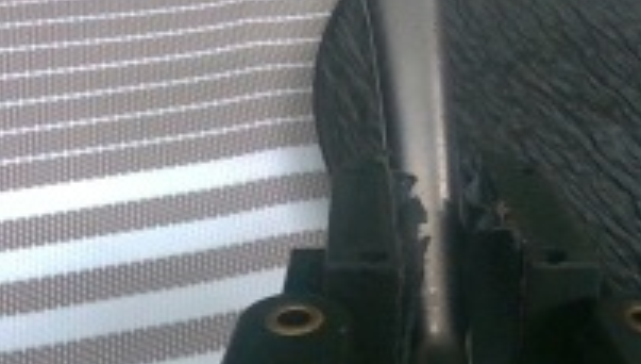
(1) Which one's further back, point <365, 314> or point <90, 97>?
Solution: point <90, 97>
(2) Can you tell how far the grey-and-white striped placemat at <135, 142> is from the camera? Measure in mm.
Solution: 248
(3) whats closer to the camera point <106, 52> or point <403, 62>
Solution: point <403, 62>
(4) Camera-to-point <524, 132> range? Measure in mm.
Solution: 239
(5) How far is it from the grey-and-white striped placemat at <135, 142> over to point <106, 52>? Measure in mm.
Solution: 45
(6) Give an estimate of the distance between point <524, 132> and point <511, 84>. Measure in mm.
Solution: 21
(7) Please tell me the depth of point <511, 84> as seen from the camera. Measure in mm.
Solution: 250
